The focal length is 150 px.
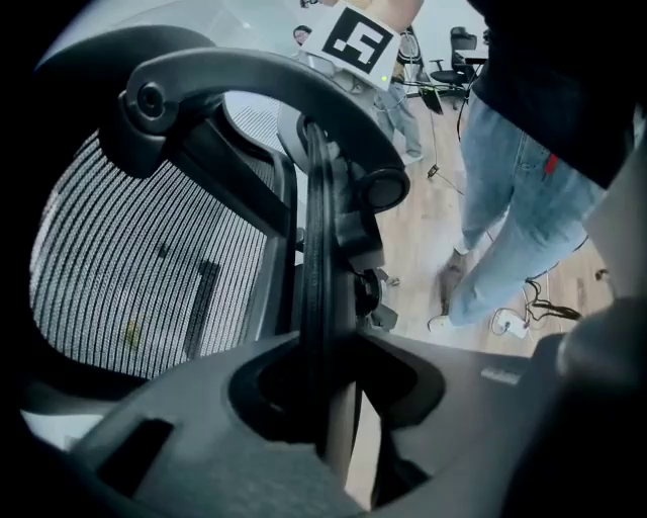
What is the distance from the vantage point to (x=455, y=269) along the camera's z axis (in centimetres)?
79.8

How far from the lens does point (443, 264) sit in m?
0.849

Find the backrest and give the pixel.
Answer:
(152, 258)

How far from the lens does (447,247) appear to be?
86.9cm

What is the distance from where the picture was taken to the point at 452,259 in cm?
82.8
